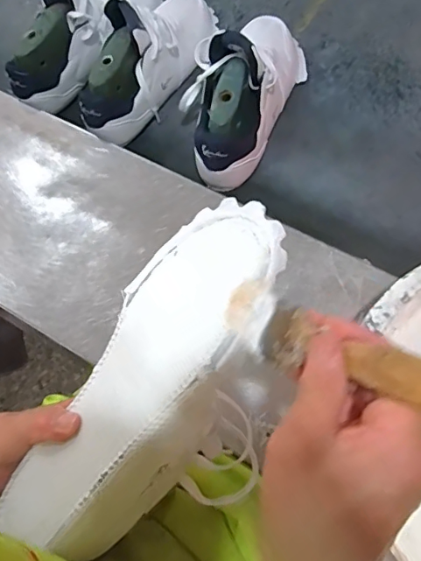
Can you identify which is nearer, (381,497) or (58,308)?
(381,497)

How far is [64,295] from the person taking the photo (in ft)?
1.80

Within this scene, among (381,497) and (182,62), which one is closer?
(381,497)

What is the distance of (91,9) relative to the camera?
619mm

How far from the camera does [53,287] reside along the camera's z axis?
0.55 m

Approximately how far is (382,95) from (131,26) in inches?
13.62

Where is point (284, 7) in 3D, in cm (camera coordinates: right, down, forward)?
(11.3, -42.1, 74.2)

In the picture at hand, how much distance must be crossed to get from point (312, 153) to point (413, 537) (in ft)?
1.42

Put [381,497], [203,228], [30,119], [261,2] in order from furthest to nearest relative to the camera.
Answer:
1. [261,2]
2. [30,119]
3. [203,228]
4. [381,497]

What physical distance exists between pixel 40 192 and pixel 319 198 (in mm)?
343

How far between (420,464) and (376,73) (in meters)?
0.62

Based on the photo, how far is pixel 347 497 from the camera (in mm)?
205

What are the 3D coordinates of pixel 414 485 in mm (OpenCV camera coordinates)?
(83, 83, 209)

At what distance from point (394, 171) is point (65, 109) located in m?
0.45

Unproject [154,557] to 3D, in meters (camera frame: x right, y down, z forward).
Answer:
(-0.045, 0.219, 0.402)

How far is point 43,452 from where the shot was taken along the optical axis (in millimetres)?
347

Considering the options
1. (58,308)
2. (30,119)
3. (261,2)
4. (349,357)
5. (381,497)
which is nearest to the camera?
(381,497)

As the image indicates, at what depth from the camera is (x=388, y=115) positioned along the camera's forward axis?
2.146 feet

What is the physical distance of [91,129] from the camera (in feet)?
2.05

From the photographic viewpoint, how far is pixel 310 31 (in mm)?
719

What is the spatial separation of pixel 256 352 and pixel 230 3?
0.66 m

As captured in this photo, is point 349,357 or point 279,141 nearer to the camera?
point 349,357

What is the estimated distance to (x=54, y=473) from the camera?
1.098 ft
